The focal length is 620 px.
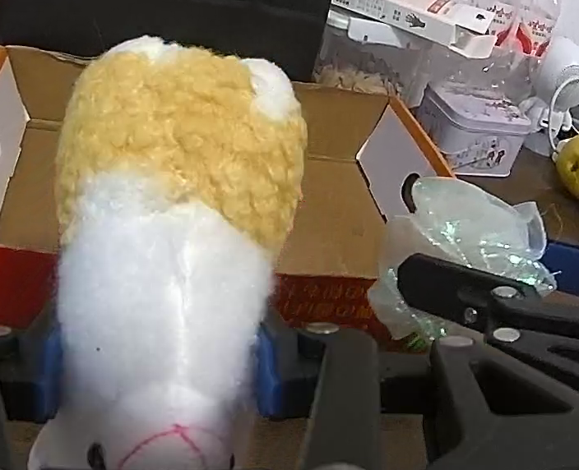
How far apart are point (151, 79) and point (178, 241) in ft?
0.116

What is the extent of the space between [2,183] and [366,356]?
351mm

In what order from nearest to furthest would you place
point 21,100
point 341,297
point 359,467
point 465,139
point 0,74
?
point 359,467 → point 341,297 → point 0,74 → point 21,100 → point 465,139

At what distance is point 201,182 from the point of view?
0.119 meters

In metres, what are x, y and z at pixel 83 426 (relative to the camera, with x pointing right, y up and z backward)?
(-0.037, -0.037, -0.107)

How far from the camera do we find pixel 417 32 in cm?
48.4

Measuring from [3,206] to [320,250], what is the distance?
0.729 feet

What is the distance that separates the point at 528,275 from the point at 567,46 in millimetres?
554

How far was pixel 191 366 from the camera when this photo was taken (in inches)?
4.28

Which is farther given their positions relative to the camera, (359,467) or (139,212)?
(139,212)

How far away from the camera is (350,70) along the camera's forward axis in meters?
0.531

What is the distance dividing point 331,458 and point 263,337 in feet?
0.162

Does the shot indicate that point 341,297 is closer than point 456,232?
No

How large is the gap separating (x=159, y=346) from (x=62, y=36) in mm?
393

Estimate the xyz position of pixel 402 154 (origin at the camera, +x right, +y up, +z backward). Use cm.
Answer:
(9.2, 6.3, -48.6)

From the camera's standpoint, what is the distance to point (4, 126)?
39.6cm

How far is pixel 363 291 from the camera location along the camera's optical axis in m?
0.320

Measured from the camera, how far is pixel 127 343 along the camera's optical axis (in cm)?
10.9

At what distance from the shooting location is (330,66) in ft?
1.722

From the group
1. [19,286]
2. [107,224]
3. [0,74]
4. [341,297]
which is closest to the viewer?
[107,224]

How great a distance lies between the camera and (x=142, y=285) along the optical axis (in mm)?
111

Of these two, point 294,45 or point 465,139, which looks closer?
point 294,45

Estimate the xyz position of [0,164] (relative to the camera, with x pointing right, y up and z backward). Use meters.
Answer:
(-0.194, 0.045, -0.378)
